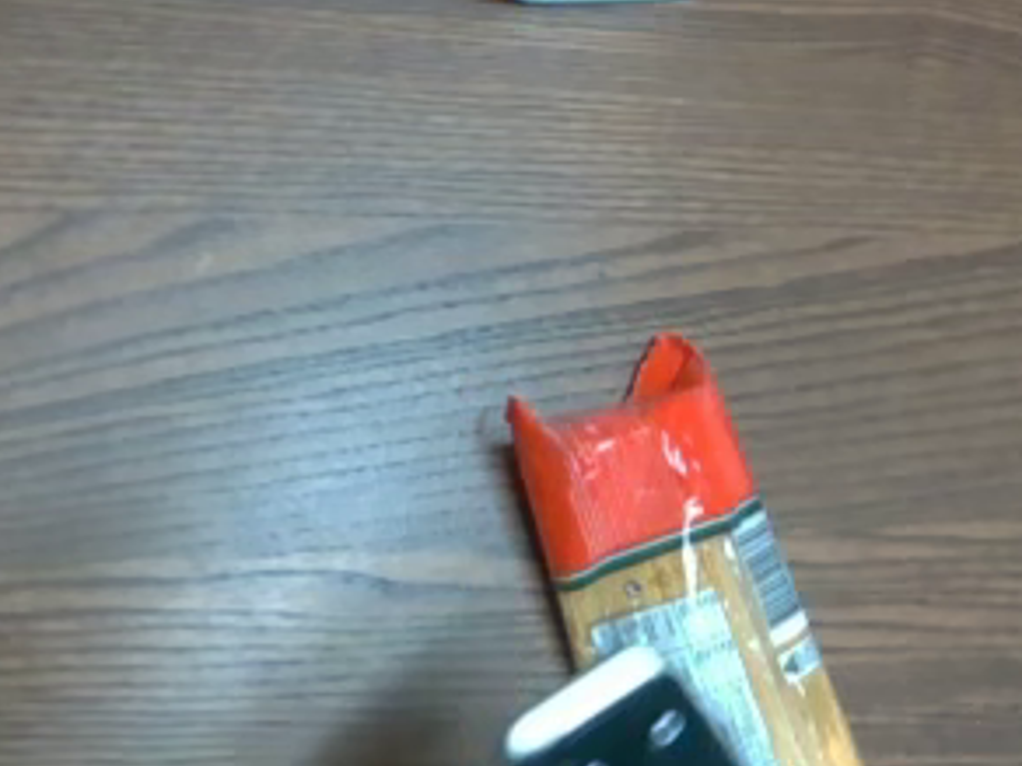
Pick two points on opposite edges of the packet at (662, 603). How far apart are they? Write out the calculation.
Physical span ≈ 8.2 cm
Edge pixels: (568, 639), (781, 559)
Span in the image = √((781 − 568)² + (639 − 559)²) = 228 px
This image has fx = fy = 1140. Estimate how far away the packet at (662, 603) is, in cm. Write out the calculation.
Depth = focal length × physical span ÷ span in the image = 1140 × 8.2 ÷ 228 = 41.0 cm
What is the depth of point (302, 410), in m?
0.396
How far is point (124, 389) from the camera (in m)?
0.382
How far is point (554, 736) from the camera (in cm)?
24.5
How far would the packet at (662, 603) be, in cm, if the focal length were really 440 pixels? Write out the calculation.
Depth = focal length × physical span ÷ span in the image = 440 × 8.2 ÷ 228 = 15.8 cm
